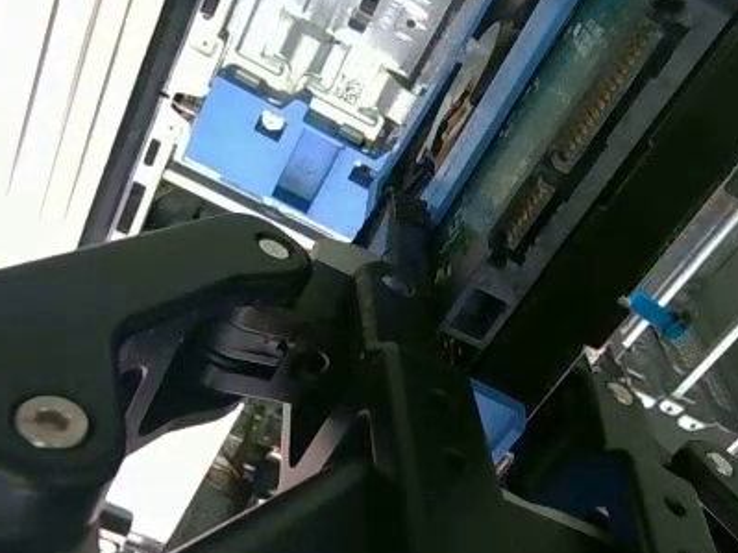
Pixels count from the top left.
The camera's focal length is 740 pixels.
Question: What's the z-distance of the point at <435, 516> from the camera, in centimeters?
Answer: 7.1

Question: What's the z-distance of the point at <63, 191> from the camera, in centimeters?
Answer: 52.0

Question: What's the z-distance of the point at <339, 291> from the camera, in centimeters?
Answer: 11.8

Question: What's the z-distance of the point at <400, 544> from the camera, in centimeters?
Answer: 6.9

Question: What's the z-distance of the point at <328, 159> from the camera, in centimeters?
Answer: 31.0

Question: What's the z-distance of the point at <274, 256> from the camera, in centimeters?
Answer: 10.8

